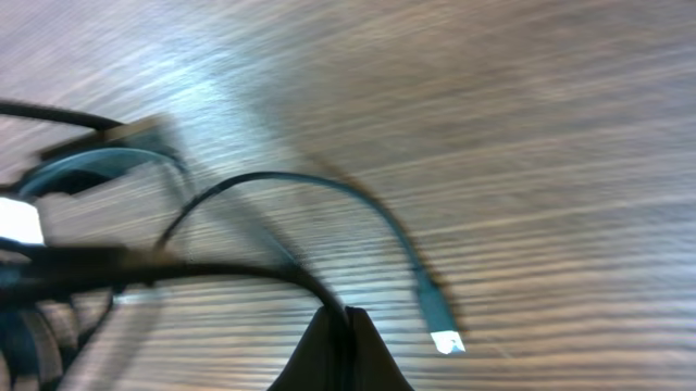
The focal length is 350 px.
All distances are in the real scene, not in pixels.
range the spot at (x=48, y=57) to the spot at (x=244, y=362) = 9.3 inches
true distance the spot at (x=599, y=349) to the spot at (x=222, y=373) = 9.3 inches
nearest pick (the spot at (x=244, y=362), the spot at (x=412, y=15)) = The spot at (x=412, y=15)
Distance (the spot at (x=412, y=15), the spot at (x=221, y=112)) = 4.3 inches
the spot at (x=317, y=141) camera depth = 7.0 inches
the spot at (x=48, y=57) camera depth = 8.7 inches
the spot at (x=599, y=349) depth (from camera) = 6.4 inches
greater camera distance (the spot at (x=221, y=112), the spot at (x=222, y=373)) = The spot at (x=222, y=373)
